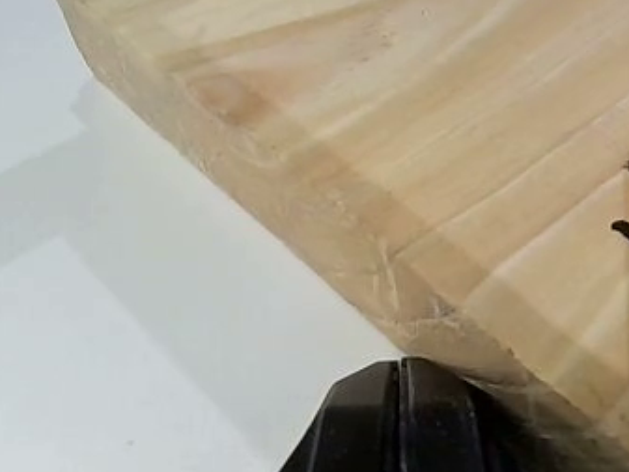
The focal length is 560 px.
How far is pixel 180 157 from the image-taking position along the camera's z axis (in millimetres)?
142

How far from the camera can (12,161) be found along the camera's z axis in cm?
15.2

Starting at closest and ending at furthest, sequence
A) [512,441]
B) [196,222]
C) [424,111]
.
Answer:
[512,441], [424,111], [196,222]

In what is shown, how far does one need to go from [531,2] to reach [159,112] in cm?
8.3

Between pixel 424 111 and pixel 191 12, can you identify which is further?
pixel 191 12

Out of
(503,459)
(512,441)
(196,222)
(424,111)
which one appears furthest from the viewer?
(196,222)

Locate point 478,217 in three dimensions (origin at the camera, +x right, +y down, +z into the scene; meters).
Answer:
(0.024, -0.003, 0.083)

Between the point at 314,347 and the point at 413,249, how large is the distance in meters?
0.04

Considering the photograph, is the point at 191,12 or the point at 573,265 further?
the point at 191,12

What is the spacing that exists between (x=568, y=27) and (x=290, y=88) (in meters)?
0.06

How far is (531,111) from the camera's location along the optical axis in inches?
3.88

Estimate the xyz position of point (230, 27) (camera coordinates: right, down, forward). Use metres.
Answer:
(-0.016, -0.042, 0.129)

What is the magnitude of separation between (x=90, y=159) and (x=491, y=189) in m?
0.10

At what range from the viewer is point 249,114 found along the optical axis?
10.7 cm

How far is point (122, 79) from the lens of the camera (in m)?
0.15

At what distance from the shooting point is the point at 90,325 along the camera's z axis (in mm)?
118

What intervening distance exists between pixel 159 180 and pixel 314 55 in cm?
4.8

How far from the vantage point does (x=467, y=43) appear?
0.376 ft

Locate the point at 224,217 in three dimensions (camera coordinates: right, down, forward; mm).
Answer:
(-19, -4, 131)

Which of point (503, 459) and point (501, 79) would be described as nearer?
point (503, 459)

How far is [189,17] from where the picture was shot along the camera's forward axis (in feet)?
0.44

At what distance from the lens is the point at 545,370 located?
0.07 metres

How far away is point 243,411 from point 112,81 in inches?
3.72
